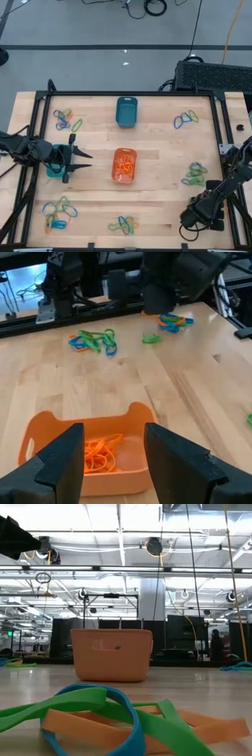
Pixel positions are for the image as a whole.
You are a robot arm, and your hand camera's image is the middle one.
### What is the full left/right, up/down, forward/back move of the jaws toward the orange basket near column 90, row 456 (metres)?
0.013 m left; 0.120 m down; 0.167 m forward

